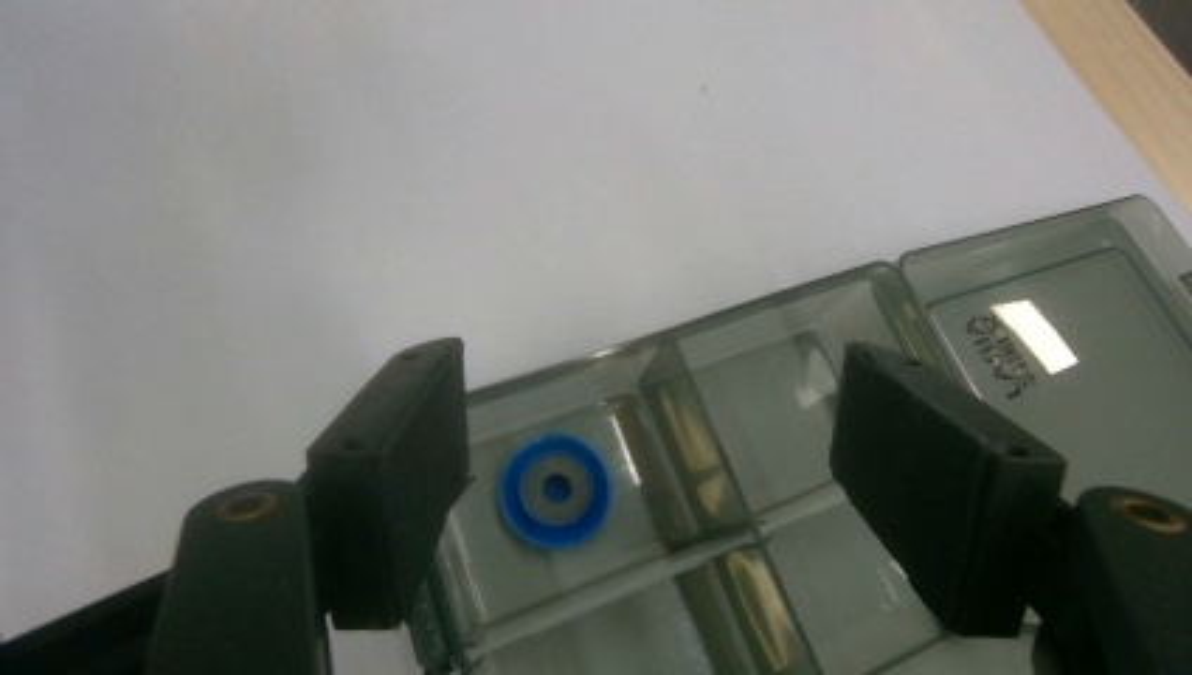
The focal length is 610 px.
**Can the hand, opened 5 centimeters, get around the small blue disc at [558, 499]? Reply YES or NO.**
YES.

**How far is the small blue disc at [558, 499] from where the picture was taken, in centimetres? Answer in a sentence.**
It's roughly 16.1 centimeters from the lens.

